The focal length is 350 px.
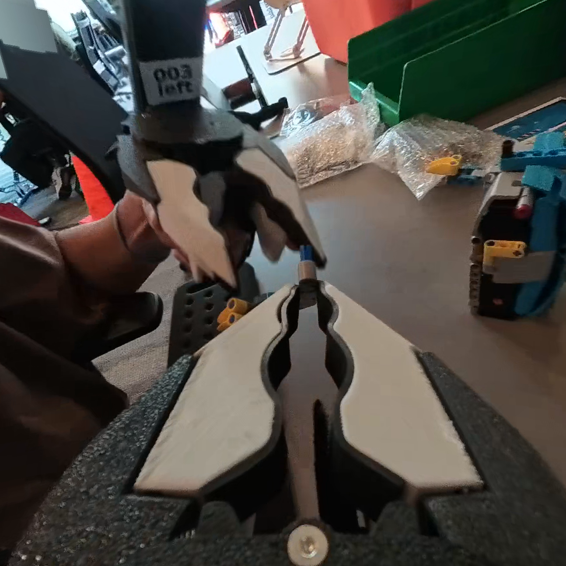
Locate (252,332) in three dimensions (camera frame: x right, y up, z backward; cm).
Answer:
(-0.8, -1.6, -10.4)

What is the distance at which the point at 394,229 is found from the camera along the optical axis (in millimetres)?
393

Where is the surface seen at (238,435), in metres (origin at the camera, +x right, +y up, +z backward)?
(-0.009, -0.032, -0.070)

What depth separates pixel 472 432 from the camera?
6.7 centimetres

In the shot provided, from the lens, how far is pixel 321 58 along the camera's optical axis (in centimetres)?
98.9

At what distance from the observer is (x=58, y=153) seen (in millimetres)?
3222

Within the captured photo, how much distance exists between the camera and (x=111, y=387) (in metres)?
0.404

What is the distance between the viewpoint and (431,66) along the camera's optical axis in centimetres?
44.3

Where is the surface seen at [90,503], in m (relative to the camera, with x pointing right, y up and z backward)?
(-0.033, -0.039, -0.060)

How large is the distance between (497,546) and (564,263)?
8.93 inches

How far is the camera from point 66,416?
33.7 cm

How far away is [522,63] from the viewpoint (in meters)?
0.465

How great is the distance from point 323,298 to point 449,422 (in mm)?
62

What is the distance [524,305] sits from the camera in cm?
24.7
